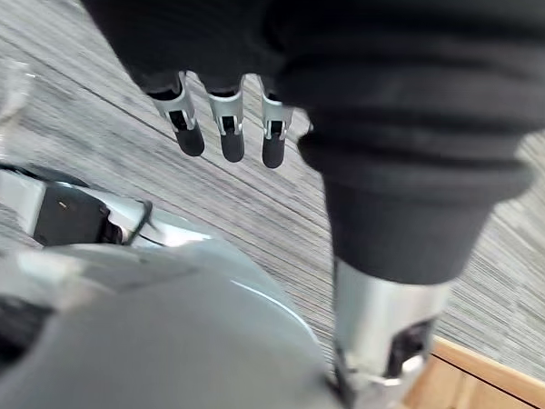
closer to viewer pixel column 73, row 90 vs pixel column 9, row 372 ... pixel column 9, row 372
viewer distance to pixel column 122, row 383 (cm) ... 8.3
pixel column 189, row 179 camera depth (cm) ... 52.9
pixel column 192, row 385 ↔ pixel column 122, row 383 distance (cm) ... 2.1
